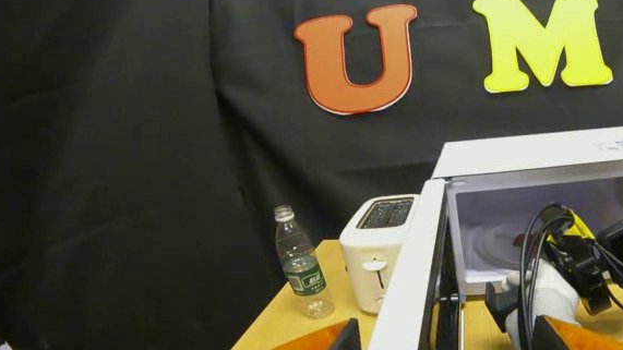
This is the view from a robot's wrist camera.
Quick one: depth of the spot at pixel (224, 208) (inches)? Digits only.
34
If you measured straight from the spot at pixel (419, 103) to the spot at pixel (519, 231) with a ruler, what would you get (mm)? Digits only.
397
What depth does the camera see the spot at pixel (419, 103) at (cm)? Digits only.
75
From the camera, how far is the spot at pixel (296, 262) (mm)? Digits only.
512
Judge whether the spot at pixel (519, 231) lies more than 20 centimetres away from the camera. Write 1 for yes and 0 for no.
1
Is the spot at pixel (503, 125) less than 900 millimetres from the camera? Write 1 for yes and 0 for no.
1
